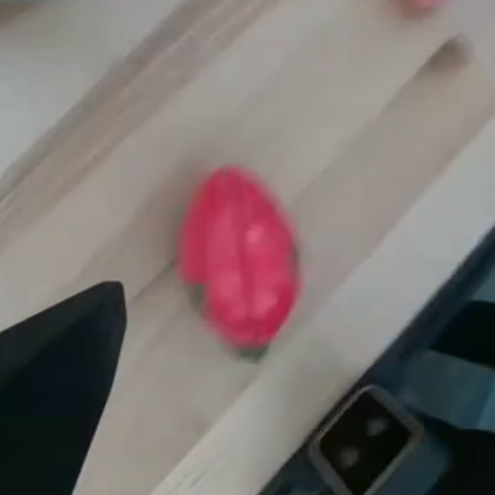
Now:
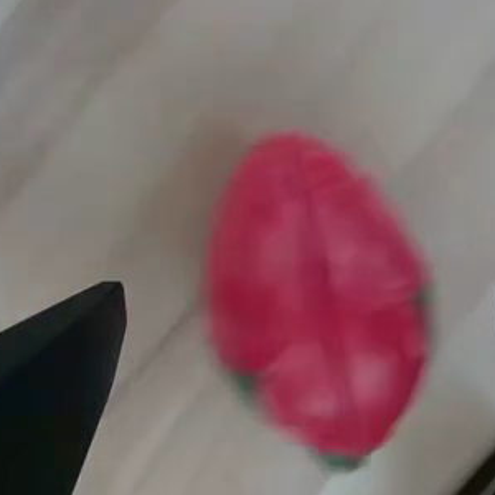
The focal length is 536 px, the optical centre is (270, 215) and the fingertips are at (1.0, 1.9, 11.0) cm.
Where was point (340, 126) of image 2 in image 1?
[263, 166]
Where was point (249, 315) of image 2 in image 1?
[205, 266]
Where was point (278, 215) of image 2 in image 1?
[222, 211]
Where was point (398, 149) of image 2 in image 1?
[294, 186]
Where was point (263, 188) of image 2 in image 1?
[216, 196]
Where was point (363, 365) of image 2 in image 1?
[261, 296]
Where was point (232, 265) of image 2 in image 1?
[196, 239]
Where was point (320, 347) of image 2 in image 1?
[240, 286]
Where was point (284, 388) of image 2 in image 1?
[220, 307]
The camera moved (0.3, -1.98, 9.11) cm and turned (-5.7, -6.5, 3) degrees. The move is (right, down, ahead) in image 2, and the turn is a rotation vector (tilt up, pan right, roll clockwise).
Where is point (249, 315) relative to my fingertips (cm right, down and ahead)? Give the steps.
In image 1: (205, 266)
Lens distortion: small
Corrected for the turn = (205, 266) rotated by (5.7, 6.5, -3) degrees = (268, 214)
Parallax in y = 214 - 315 = -101 px
Pixels from centre = 214 - 215 = -1 px
Depth = (focal length * move down - pixels from centre * move ahead) / parallax = (536 * (-1.98) - (-1) * 9.11) / (-101) = (-1061.28 - (-9.11)) / (-101) = -1052.17 / (-101) = 10.4 cm
Right of the camera = (x - centre x) * depth / focal length = (249 - 270) * 10.4 / 536 = -0.4 cm
Down from the camera = (y - centre y) * depth / focal length = (315 - 215) * 10.4 / 536 = 1.9 cm
From the fingertips = (right, down, depth) - fingertips = (-0.4, 1.9, 10.4) - (1.0, 1.9, 11.0) = (-1.4, 0.0, -0.6) cm
Between the fingers? yes
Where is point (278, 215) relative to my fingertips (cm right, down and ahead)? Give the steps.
In image 1: (222, 211)
Lens distortion: small
Corrected for the turn = (222, 211) rotated by (5.7, 6.5, -3) degrees = (281, 158)
Parallax in y = 158 - 215 = -57 px
Pixels from centre = 158 - 215 = -57 px
Depth = (focal length * move down - pixels from centre * move ahead) / parallax = (536 * (-1.98) - (-57) * 9.11) / (-57) = (-1061.28 - (-519.27)) / (-57) = -542.01 / (-57) = 9.5 cm
Right of the camera = (x - centre x) * depth / focal length = (278 - 270) * 9.5 / 536 = 0.1 cm
Down from the camera = (y - centre y) * depth / focal length = (215 - 215) * 9.5 / 536 = 0.0 cm
From the fingertips = (right, down, depth) - fingertips = (0.1, 0.0, 9.5) - (1.0, 1.9, 11.0) = (-0.9, -1.9, -1.5) cm
Between the fingers? no
